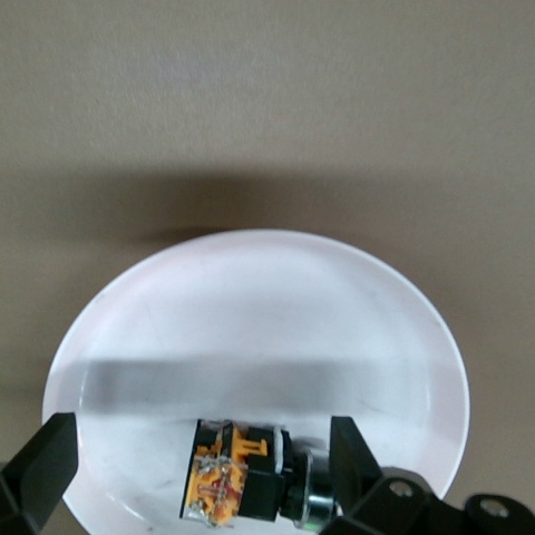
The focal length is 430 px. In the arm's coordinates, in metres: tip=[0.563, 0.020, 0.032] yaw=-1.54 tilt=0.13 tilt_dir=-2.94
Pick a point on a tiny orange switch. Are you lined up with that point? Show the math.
Tiny orange switch: pixel (239, 483)
Spot straight below the gripper: (209, 380)
Error right in the image ≈ 0.012 m
Error up in the image ≈ -0.033 m
Image right, in the arm's axes = (cos(yaw), sin(yaw)) = (cos(-1.54), sin(-1.54)) = (0.031, -1.000)
Image up, in the arm's axes = (-sin(yaw), cos(yaw)) = (1.000, 0.031)
Move = error right * image right + error up * image up = 0.012 * (0.031, -1.000) + (-0.033) * (1.000, 0.031) = (-0.033, -0.013) m
Goal = tip + move = (0.563, 0.020) + (-0.033, -0.013) = (0.530, 0.007) m
Distance to move = sqrt((-0.033)^2 + (-0.013)^2) = 0.035 m
Lined up (within 0.02 m)? 0.035 >= 0.02, so no
